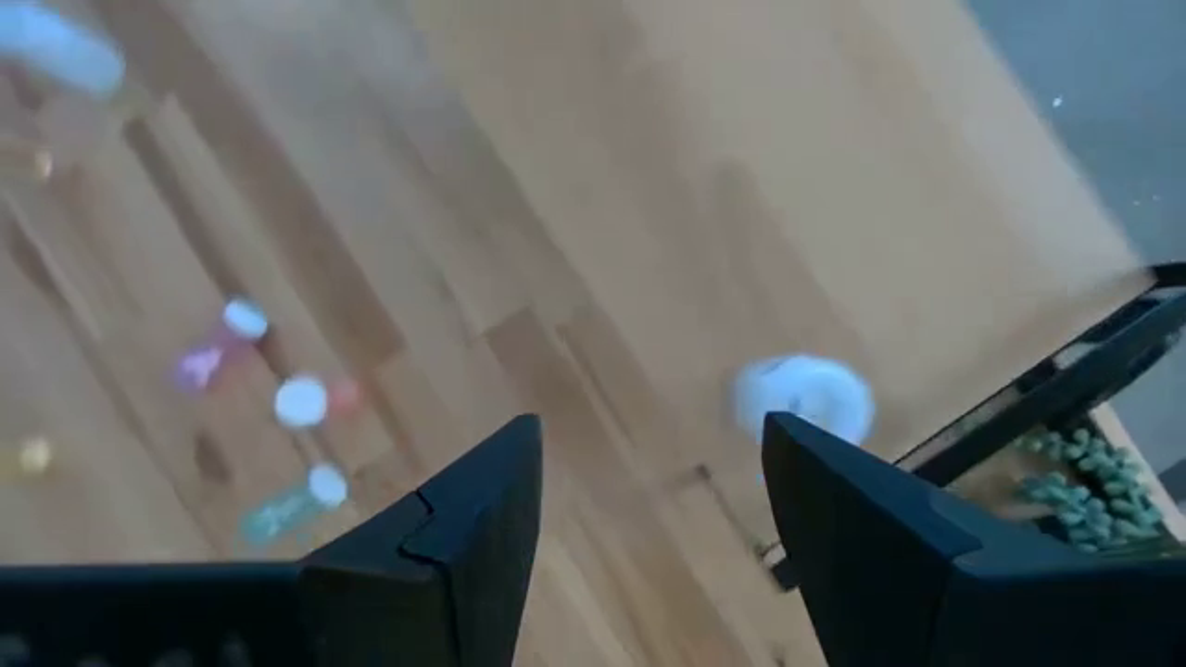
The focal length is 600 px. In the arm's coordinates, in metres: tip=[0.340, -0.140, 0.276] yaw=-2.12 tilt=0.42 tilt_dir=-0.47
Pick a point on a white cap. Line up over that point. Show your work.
White cap: at (302, 397)
Where the gripper would land: (636, 387)
Offset right in the image: about -0.188 m
Offset up in the image: about -0.005 m
Image right, in the arm's axes = (cos(yaw), sin(yaw)) = (cos(-2.12), sin(-2.12)) = (-0.522, -0.853)
Image up, in the arm's axes = (-sin(yaw), cos(yaw)) = (0.853, -0.522)
Move = offset right * image right + offset up * image up = -0.188 * (-0.522, -0.853) + (-0.005) * (0.853, -0.522) = (0.094, 0.163) m
New position = tip + move = (0.340, -0.140) + (0.094, 0.163) = (0.434, 0.023) m
Distance to move = sqrt(0.094^2 + 0.163^2) = 0.188 m
Lined up before moving (within 0.02 m)? 0.188 >= 0.02, so no
